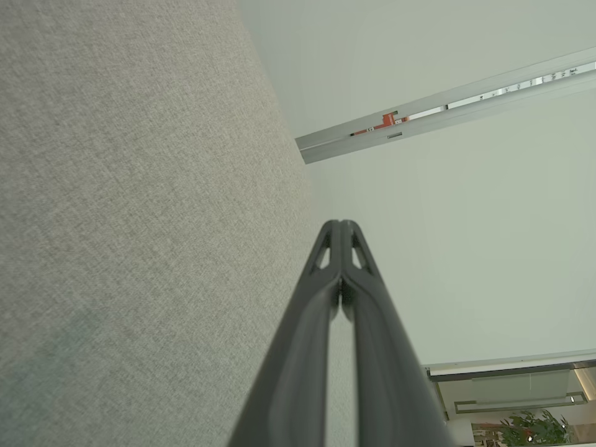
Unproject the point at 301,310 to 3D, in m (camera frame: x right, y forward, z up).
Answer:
(0.001, 0.068, -0.019)

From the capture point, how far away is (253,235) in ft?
0.873

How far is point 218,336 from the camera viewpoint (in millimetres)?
209

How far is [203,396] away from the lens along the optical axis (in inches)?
7.55

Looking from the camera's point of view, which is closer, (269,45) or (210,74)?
(210,74)

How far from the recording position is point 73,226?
0.146 m

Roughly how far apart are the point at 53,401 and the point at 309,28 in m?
0.698

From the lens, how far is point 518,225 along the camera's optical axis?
2.404 ft

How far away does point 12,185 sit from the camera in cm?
12.9

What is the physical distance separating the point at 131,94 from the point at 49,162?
6.7 centimetres

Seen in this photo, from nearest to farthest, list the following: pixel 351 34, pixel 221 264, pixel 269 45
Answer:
pixel 221 264 → pixel 351 34 → pixel 269 45

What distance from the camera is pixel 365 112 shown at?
68.2 centimetres

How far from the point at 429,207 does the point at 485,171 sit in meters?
0.160

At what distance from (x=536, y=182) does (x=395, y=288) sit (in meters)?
0.497

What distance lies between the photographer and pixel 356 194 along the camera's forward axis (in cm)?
80.4

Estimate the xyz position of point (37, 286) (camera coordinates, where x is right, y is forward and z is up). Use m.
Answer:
(-0.106, 0.131, -0.026)

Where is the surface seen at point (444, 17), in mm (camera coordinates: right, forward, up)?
(284, 539, 404)

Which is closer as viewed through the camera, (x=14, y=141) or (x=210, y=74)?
(x=14, y=141)

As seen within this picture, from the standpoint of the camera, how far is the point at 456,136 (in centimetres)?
65.6

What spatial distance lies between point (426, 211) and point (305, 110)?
1.348ft

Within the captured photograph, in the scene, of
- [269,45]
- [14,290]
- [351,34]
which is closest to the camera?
[14,290]

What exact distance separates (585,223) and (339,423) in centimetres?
79.6

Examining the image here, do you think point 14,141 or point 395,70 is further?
point 395,70
